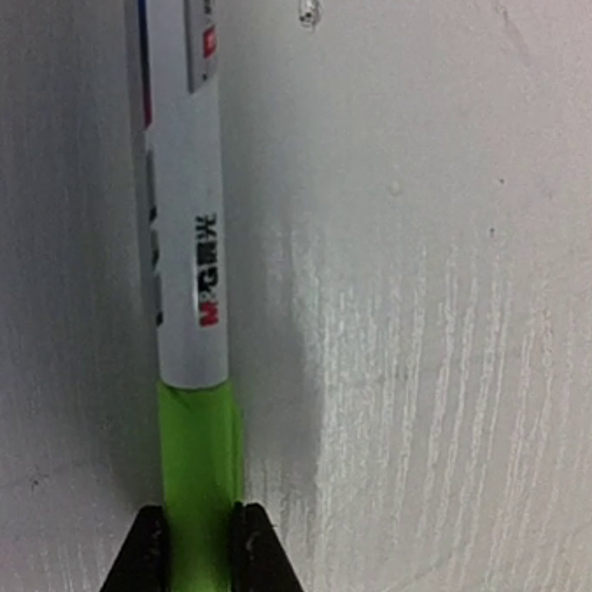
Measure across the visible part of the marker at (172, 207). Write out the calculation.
True size ≈ 1.0 cm
Edges: (145, 209), (220, 204)
Size in the image = √((220 - 145)² + (209 - 204)²) = 75 px
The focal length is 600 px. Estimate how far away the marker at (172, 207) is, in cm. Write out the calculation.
Depth = focal length · true size / size in the image = 600 · 1.0 / 75 = 8.0 cm
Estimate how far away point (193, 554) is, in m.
0.084
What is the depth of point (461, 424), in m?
0.103
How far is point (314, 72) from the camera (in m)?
0.090
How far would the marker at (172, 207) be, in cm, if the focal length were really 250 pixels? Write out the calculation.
Depth = focal length · true size / size in the image = 250 · 1.0 / 75 = 3.3 cm
